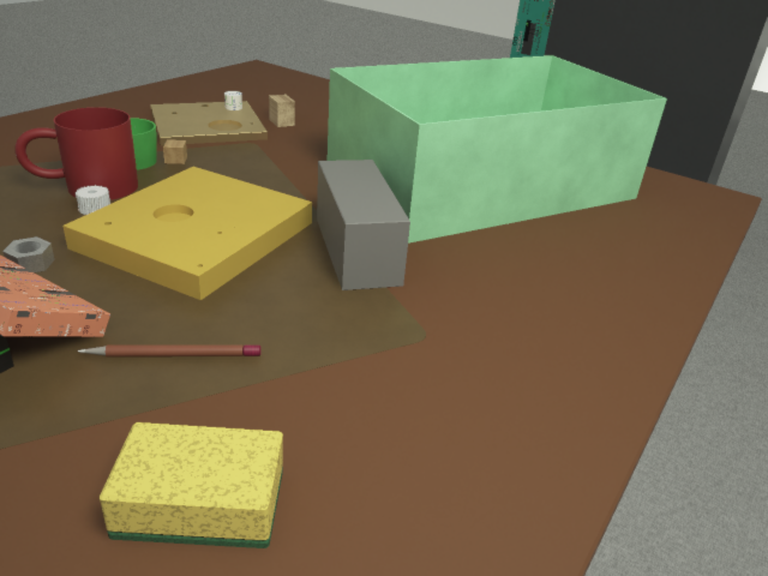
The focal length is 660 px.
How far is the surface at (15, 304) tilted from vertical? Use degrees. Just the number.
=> 61
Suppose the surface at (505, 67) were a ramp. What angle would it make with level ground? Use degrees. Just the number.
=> 90
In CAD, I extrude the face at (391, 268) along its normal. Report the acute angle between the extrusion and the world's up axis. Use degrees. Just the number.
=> 90
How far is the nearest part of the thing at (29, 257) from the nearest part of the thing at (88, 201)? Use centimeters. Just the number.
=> 8.0
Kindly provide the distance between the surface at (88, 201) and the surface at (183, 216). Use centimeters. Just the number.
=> 9.8
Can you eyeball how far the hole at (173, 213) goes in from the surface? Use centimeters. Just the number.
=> 0.9
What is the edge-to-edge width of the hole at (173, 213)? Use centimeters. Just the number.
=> 3.7
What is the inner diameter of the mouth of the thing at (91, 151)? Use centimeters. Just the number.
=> 6.9
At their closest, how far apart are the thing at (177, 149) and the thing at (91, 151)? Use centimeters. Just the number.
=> 5.0
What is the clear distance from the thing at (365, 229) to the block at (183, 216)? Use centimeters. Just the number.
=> 0.6
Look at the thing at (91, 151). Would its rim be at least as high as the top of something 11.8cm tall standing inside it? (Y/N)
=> N
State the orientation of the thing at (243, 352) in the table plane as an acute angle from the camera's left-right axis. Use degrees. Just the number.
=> 6
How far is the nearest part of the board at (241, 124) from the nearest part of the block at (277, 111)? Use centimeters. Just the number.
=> 2.0
